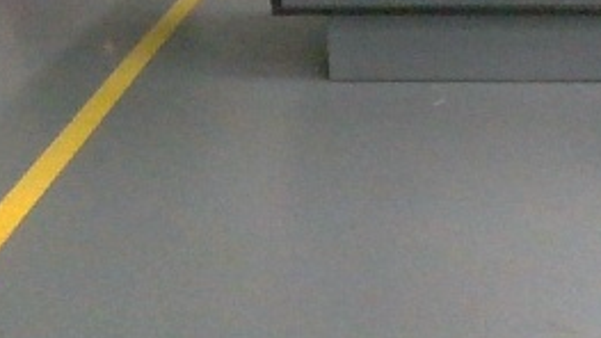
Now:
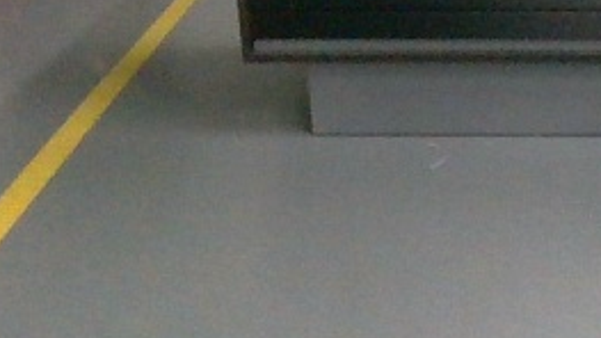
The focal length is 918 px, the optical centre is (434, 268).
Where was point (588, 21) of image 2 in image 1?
out of view
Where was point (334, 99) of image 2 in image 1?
[351, 50]
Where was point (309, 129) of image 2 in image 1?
[328, 77]
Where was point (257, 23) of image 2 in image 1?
out of view
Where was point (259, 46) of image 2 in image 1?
[286, 1]
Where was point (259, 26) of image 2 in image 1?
out of view
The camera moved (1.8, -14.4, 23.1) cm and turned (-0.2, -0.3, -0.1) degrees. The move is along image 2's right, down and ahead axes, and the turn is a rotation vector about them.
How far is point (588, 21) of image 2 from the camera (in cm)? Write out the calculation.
In image 1: out of view, so can't triangulate
Depth by eye ≈ 143.2 cm
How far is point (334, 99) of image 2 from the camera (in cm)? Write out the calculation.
In image 1: (351, 50)
Lens distortion: small
Corrected for the turn = (351, 50) rotated by (0.2, 0.3, 0.1) degrees = (356, 47)
Shift in y = 47 - 99 = -52 px
Pixels from centre = 47 - 268 = -221 px
Depth = (focal length · move down - pixels from centre · move ahead) / shift = (918 · (-14.4) - (-221) · 23.1) / (-52) = (-13219.2 - (-5105.1)) / (-52) = -8114.1 / (-52) = 156.0 cm
